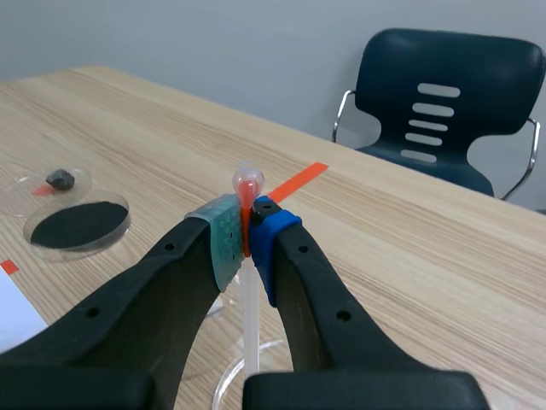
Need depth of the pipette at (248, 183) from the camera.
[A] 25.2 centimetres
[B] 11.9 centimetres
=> B
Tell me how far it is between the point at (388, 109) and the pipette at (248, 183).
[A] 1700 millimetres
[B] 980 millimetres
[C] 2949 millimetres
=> B
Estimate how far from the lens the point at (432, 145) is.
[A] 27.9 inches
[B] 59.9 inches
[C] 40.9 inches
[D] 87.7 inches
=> C
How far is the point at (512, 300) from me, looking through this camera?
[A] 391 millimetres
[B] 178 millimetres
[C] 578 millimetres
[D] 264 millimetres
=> D
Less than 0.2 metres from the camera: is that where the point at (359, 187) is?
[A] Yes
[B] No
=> B
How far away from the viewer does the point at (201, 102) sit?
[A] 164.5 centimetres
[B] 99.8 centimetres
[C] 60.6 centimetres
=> C
